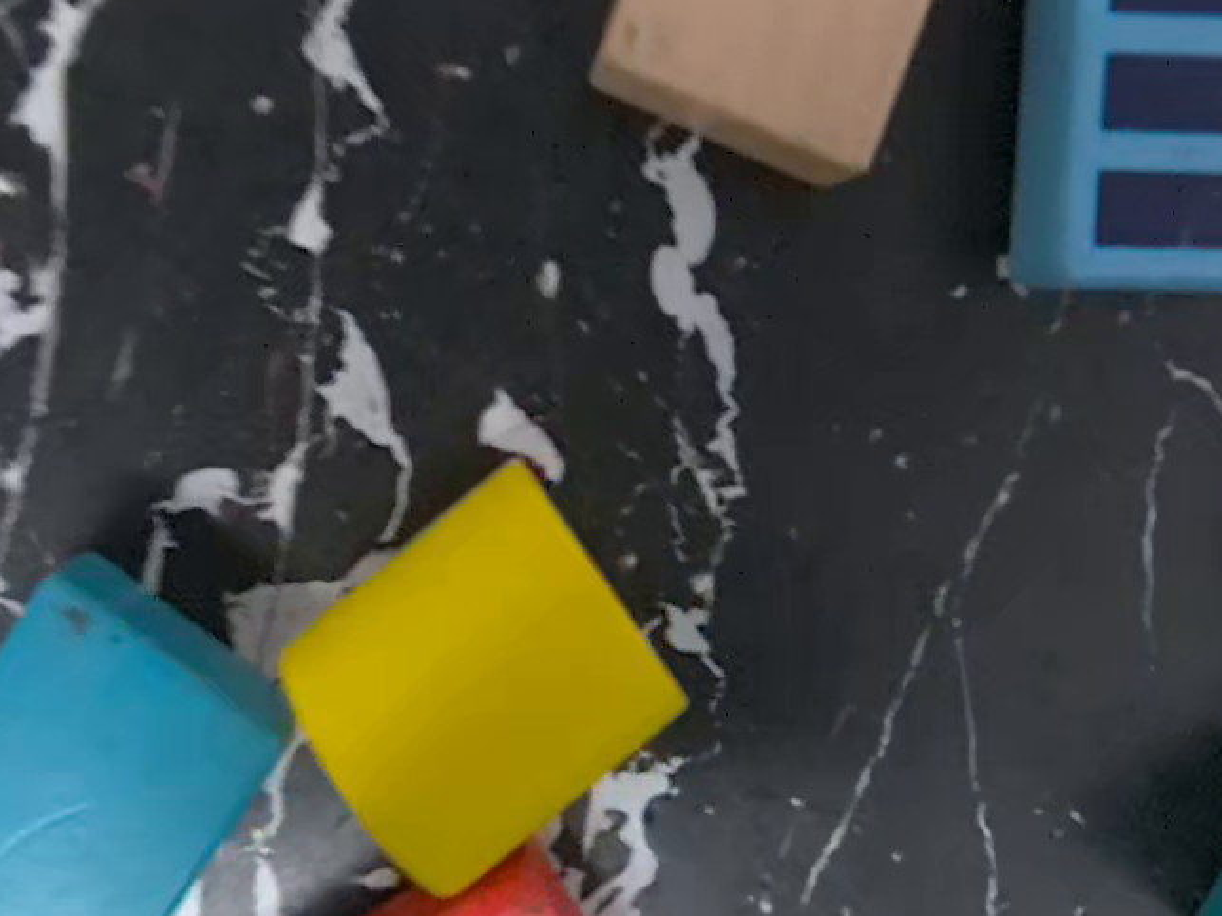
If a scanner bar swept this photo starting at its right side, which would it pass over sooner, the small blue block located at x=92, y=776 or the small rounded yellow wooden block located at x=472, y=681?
the small rounded yellow wooden block
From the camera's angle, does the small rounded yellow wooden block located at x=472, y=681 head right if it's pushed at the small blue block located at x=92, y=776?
no
